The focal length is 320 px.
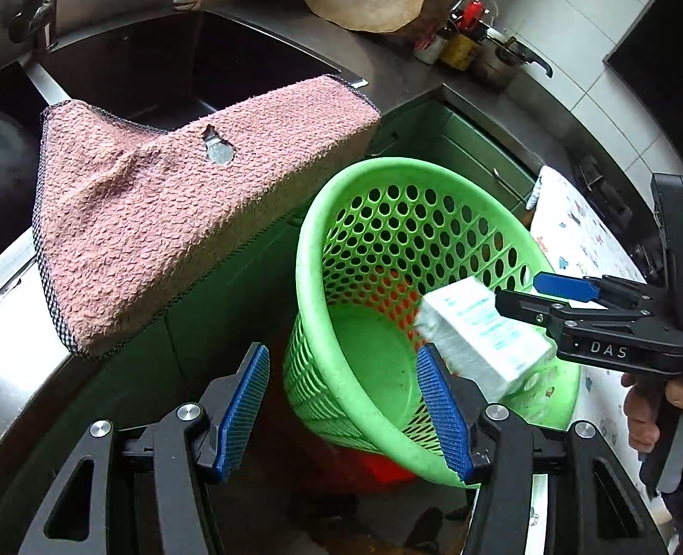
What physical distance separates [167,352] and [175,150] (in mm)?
175

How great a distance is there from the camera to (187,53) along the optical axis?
442 millimetres

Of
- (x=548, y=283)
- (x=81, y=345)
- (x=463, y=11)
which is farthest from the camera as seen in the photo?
(x=463, y=11)

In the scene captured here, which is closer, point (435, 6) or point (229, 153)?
point (229, 153)

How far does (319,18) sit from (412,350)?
0.722 m

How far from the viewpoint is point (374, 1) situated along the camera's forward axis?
1.595 feet

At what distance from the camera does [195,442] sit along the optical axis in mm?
68

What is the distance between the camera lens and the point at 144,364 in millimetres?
219

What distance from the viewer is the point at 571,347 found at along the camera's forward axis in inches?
5.08

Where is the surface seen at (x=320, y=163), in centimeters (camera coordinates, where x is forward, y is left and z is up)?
(27.7, 2.0, 10.3)

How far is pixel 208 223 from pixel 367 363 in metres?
0.305

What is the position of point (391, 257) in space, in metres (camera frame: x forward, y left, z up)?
(0.369, -0.058, 0.023)

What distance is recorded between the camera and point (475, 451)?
6.5cm

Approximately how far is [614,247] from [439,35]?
2.103 feet

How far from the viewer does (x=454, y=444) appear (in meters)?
0.073

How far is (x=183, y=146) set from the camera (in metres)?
0.209

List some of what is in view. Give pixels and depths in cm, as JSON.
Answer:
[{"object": "carton", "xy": [480, 333], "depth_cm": 23.6}, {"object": "pink towel", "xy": [175, 214], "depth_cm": 18.2}, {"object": "pan", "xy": [495, 66], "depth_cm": 72.4}, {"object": "green perforated plastic basket", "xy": [356, 245], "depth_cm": 32.6}]
